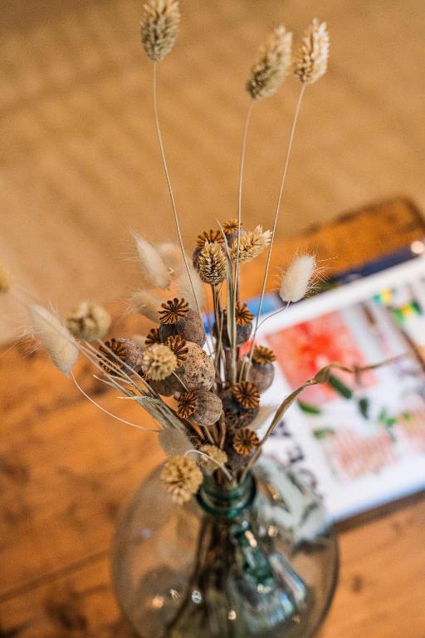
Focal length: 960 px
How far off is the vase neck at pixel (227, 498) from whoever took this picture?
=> 729mm or so.
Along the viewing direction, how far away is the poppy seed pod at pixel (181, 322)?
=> Looks like 603mm.
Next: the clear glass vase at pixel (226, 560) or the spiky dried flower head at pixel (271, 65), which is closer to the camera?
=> The spiky dried flower head is nearer the lens.
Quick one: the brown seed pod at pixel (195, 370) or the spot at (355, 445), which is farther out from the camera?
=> That's the spot at (355, 445).
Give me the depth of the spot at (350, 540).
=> Close to 975mm.
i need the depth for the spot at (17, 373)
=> Close to 1097mm.
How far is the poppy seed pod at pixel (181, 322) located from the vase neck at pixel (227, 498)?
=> roughly 186mm
